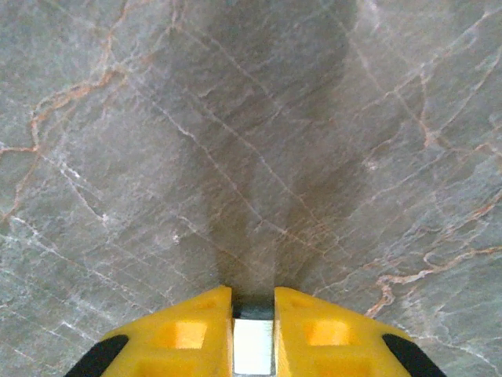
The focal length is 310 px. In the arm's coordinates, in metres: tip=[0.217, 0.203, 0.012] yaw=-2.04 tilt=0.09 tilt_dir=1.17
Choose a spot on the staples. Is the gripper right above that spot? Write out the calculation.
Staples: at (253, 313)
Going straight down, the gripper lands at: (255, 301)
Error right in the picture ≈ 0.000 m
Error up in the picture ≈ -0.004 m
Picture right, in the arm's axes = (cos(yaw), sin(yaw)) = (cos(-2.04), sin(-2.04)) = (-0.452, -0.892)
Picture up, in the arm's axes = (-sin(yaw), cos(yaw)) = (0.892, -0.452)
Move = error right × picture right + error up × picture up = 0.000 × (-0.452, -0.892) + (-0.004) × (0.892, -0.452) = (-0.004, 0.002) m
New position = tip + move = (0.217, 0.203) + (-0.004, 0.002) = (0.213, 0.205) m
Length of the move = √((-0.004)² + 0.002²) = 0.004 m
Lined up (within 0.02 m)? 0.004 < 0.02, so yes
